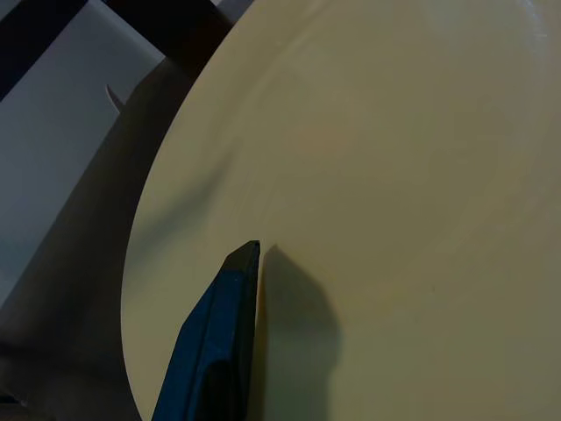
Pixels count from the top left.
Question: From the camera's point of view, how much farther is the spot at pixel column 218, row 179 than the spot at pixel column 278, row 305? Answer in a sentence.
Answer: I'd say 6.2 cm.

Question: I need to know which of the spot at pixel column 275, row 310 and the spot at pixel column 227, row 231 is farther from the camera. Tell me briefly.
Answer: the spot at pixel column 227, row 231

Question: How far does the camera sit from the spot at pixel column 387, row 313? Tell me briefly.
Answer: Close to 8.7 cm.

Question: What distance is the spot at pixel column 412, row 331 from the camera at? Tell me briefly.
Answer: 8.1 cm.

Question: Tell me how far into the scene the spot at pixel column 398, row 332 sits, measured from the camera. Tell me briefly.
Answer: Roughly 8.3 cm.

